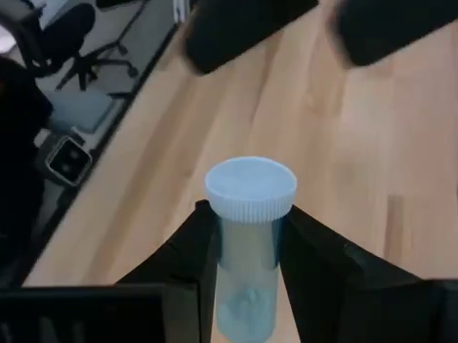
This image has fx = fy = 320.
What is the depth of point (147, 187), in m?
0.334
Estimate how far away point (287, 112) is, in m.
0.325
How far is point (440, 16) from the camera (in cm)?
6.1
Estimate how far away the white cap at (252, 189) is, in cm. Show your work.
Actual span ≈ 2.4 cm
Edges: (206, 189), (296, 189)
Apparent span = 296 - 206 = 90 px
Distance = focal length * actual span / apparent span = 320 * 2.4 / 90 = 8.5 cm
